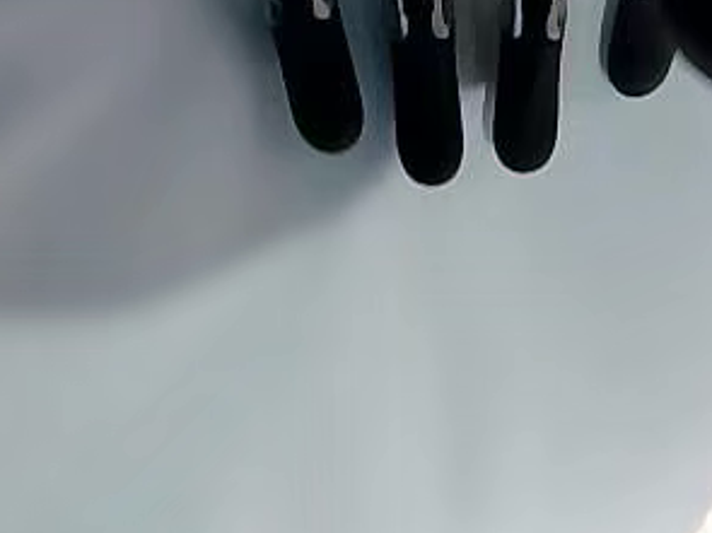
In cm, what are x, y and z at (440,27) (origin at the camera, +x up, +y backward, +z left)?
(4.7, -14.4, -1.7)

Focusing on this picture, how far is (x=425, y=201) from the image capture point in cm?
18.9

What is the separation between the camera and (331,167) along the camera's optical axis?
169mm

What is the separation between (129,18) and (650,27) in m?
0.108

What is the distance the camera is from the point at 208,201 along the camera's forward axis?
16.0cm

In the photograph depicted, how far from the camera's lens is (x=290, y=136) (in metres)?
0.160

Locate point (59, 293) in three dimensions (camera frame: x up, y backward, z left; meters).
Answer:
(-0.005, -0.159, 0.059)

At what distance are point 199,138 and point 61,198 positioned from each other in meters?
0.027

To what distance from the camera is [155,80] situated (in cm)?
14.0

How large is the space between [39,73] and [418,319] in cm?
12.1

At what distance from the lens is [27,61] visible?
130 millimetres

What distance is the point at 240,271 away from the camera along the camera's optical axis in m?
0.175

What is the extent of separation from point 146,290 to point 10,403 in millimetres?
37

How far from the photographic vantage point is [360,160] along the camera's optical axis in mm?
172

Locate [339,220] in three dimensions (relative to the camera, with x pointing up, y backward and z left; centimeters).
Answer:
(1.1, -17.9, 0.4)

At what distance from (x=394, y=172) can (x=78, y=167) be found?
69 mm

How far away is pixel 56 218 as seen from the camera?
0.489 ft
